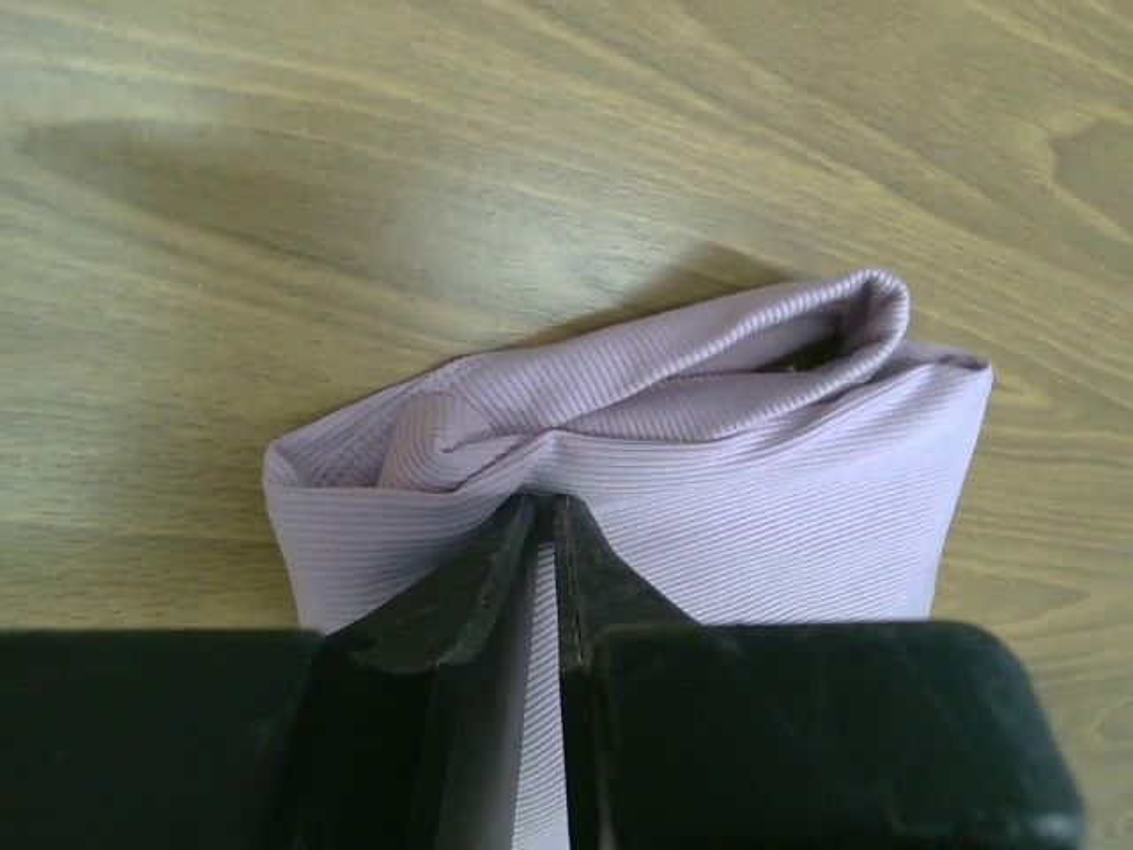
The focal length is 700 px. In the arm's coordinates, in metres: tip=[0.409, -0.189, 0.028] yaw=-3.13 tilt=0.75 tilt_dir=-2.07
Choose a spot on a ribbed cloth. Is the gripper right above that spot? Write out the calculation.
Ribbed cloth: at (772, 494)
Where the gripper would land: (521, 490)
Offset right in the image: about 0.053 m
Offset up in the image: about -0.002 m
Image right, in the arm's axes = (cos(yaw), sin(yaw)) = (cos(-3.13), sin(-3.13)) = (-1.000, -0.012)
Image up, in the arm's axes = (-sin(yaw), cos(yaw)) = (0.012, -1.000)
Move = offset right * image right + offset up * image up = 0.053 * (-1.000, -0.012) + (-0.002) * (0.012, -1.000) = (-0.053, 0.001) m
Goal = tip + move = (0.409, -0.189) + (-0.053, 0.001) = (0.356, -0.188) m
Distance to move = sqrt((-0.053)^2 + 0.001^2) = 0.053 m
Lined up (within 0.02 m)? 0.053 >= 0.02, so no
